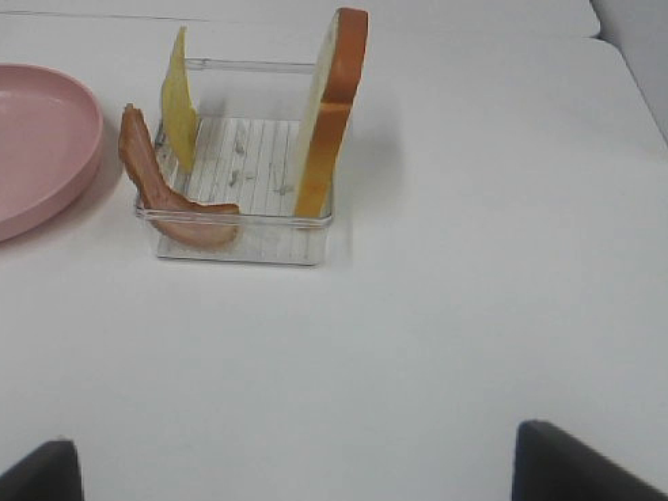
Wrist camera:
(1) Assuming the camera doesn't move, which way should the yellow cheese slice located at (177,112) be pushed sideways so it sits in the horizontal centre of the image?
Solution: right
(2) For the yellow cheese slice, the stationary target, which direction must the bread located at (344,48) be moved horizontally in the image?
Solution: left
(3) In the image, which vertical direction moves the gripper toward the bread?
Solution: up
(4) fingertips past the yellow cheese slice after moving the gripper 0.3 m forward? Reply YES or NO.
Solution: NO.
